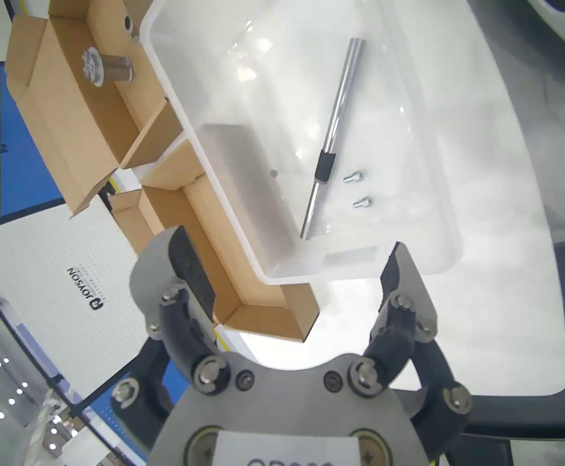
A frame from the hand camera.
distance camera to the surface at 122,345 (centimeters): 175.9
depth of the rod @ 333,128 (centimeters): 22.7
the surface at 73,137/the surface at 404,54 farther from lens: surface at 73,137
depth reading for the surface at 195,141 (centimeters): 23.6
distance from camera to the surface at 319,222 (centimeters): 29.1
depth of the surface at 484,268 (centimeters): 22.3
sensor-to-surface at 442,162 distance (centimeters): 19.9
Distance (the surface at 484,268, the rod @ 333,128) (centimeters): 23.0
